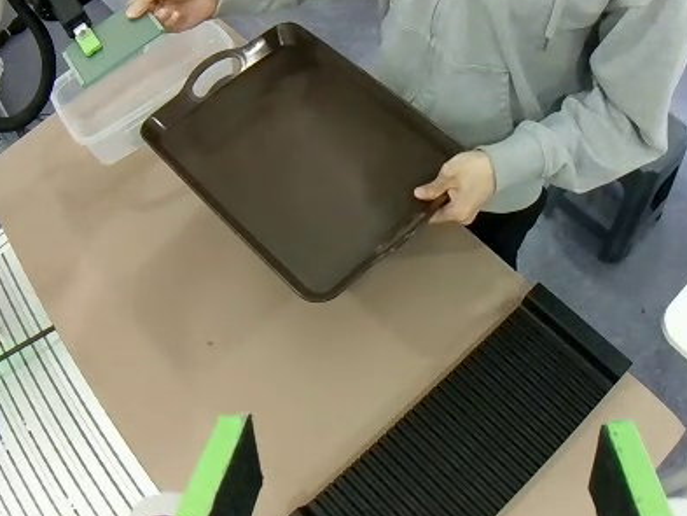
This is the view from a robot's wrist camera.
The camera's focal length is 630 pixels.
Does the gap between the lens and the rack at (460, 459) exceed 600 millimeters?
Yes.
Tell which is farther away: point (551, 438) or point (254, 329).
Point (254, 329).
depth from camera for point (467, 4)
754 millimeters.
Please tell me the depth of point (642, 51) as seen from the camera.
676 millimeters.
